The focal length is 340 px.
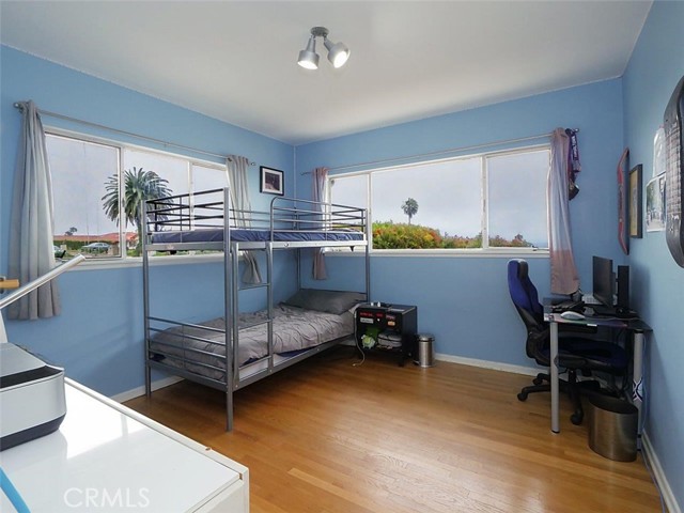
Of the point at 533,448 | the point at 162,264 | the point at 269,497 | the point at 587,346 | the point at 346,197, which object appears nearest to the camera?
the point at 269,497

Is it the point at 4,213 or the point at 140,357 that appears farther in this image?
the point at 140,357

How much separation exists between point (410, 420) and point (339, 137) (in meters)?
3.37

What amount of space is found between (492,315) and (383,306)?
3.69 ft

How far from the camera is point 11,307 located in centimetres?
229

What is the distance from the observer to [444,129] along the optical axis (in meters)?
3.67

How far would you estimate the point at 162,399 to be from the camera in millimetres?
2904

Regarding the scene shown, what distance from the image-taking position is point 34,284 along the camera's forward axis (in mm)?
642

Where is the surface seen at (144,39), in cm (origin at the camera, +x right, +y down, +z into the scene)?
(-130, -143, 225)

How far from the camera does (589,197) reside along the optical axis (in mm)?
2998

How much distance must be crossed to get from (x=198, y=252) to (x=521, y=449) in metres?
3.20

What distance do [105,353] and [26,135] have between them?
1.68 metres

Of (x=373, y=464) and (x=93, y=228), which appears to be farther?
(x=93, y=228)

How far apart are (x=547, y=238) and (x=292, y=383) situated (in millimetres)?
2757

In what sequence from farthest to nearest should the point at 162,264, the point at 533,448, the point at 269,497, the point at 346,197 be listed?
the point at 346,197
the point at 162,264
the point at 533,448
the point at 269,497

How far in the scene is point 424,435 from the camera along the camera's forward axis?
2.30 meters

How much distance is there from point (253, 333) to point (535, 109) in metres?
3.31

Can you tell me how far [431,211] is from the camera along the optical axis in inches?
153

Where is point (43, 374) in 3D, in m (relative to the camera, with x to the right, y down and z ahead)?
(-0.68, 0.27, 0.78)

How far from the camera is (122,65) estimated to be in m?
2.56

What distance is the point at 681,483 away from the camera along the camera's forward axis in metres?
1.52

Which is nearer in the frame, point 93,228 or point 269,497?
point 269,497

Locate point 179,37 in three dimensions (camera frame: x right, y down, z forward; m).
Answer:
(-1.07, -1.44, 2.25)
